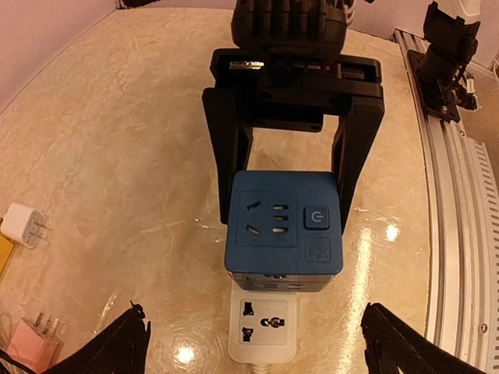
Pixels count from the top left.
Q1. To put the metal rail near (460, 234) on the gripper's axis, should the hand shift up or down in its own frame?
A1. down

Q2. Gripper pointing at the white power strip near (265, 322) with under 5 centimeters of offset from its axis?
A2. no

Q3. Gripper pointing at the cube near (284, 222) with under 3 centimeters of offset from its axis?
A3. yes

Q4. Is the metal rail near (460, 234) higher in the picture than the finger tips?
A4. yes

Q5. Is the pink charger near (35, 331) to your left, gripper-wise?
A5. yes

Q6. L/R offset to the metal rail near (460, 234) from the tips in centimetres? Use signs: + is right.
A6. 23.7

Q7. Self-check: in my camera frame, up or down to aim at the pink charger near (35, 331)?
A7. down

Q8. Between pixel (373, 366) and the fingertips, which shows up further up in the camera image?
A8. the fingertips

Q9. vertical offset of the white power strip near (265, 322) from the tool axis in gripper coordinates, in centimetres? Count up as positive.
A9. -7.9

